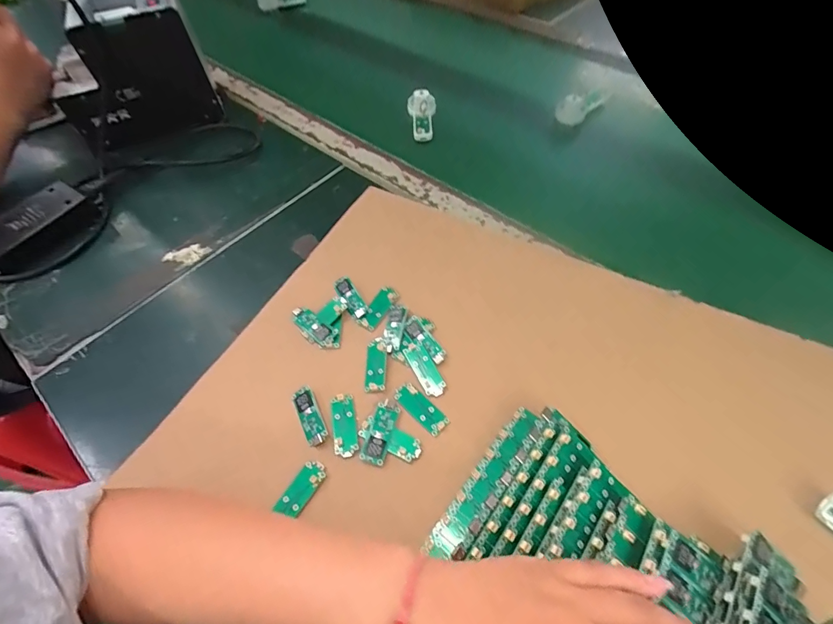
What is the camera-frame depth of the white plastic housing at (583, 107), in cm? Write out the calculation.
Edge pixels: (560, 124), (601, 90)
Physical size parallel to the image plane: about 7.5 cm
Apparent size = sqrt((601 - 560)^2 + (124 - 90)^2) = 53 px
Focal length: about 410 px
Depth = focal length * physical size / apparent size = 410 * 7.5 / 53 = 58.0 cm
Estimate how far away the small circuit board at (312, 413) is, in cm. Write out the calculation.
Edge pixels: (299, 389), (320, 445)
Physical size parallel to the image plane: about 5.0 cm
Apparent size = sqrt((320 - 299)^2 + (445 - 389)^2) = 60 px
Depth = focal length * physical size / apparent size = 410 * 5.0 / 60 = 34.2 cm
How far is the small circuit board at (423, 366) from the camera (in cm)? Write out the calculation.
Edge pixels: (406, 342), (440, 396)
Physical size parallel to the image plane: about 5.5 cm
Apparent size = sqrt((440 - 406)^2 + (396 - 342)^2) = 64 px
Depth = focal length * physical size / apparent size = 410 * 5.5 / 64 = 35.2 cm
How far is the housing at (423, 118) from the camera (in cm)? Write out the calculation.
Edge pixels: (419, 88), (424, 142)
Physical size parallel to the image plane: about 7.6 cm
Apparent size = sqrt((424 - 419)^2 + (142 - 88)^2) = 54 px
Depth = focal length * physical size / apparent size = 410 * 7.6 / 54 = 57.7 cm
